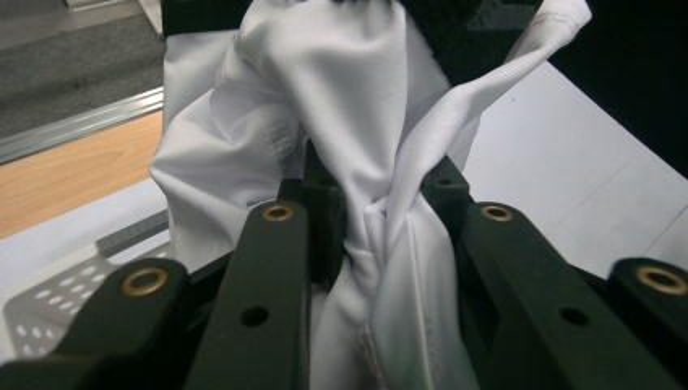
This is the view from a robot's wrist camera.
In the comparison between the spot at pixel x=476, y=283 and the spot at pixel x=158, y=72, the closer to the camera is the spot at pixel x=476, y=283.
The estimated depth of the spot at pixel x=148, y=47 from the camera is 52.7 inches.
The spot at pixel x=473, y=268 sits 3.1 inches from the camera.
